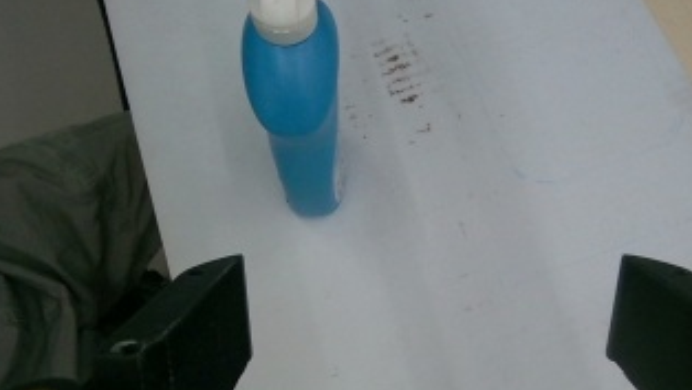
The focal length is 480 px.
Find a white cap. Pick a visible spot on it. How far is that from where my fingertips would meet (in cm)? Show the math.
Where the fingertips would meet: pixel (422, 282), depth ~ 11.2 cm
White cap: pixel (280, 20), depth ~ 23.2 cm
Ahead = object depth - fingertip depth = 23.2 - 11.2 = 12.0 cm
Right of the fingertips ~ -5.9 cm
Down from the fingertips ~ -12.0 cm
Straight-line distance = sqrt(ahead**2 + right**2 + down**2) = sqrt(12.0**2 + (-5.9)**2 + (-12.0)**2) = 18.0 cm
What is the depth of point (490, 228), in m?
0.40
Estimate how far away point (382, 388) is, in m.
0.37
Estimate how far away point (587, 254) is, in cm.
40.2
